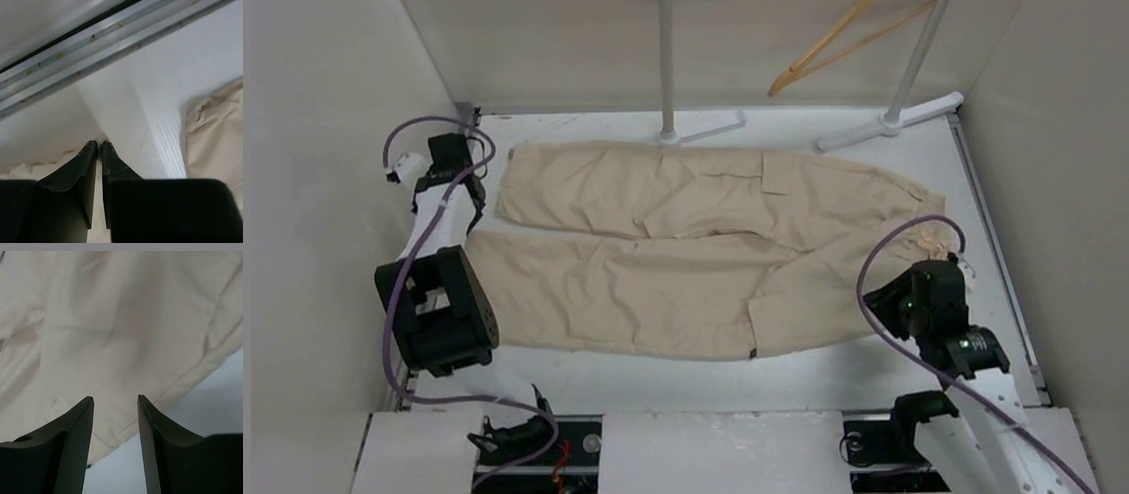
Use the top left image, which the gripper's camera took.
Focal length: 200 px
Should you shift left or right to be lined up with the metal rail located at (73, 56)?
left

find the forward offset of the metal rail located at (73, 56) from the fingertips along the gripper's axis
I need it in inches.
5

